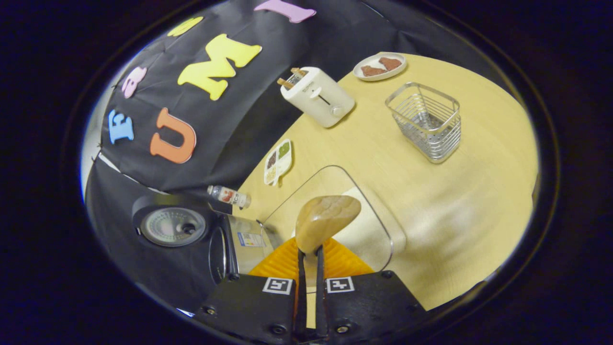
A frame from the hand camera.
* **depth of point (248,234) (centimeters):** 31
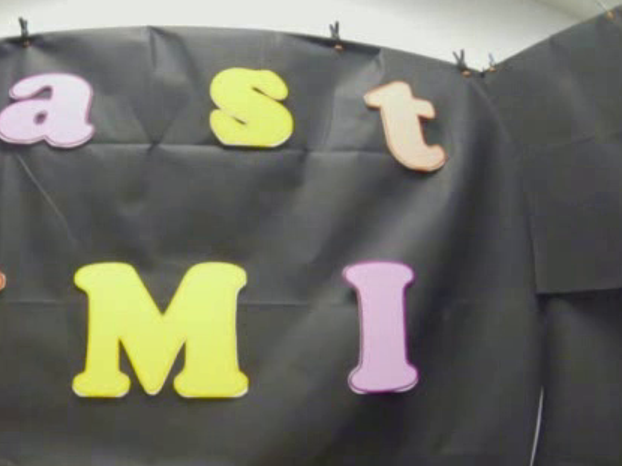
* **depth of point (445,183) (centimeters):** 127
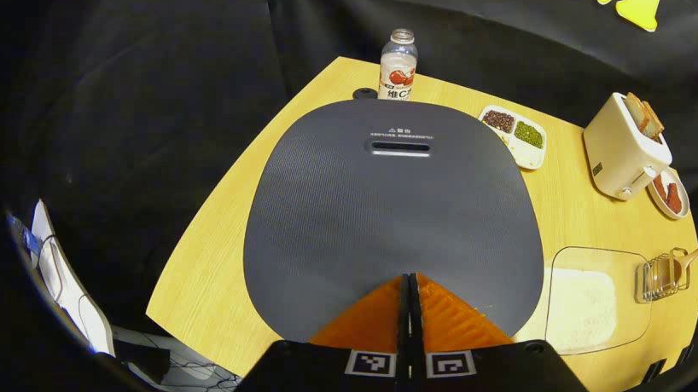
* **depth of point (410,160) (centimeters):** 19
